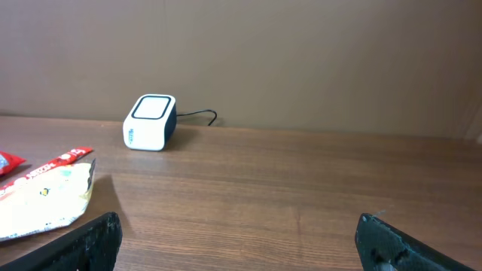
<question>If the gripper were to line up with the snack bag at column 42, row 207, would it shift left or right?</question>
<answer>left</answer>
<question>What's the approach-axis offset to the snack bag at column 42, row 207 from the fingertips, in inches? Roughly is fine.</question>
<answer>7 inches</answer>
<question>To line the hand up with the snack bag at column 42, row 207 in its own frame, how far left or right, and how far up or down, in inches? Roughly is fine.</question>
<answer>left: 10 inches / down: 6 inches</answer>
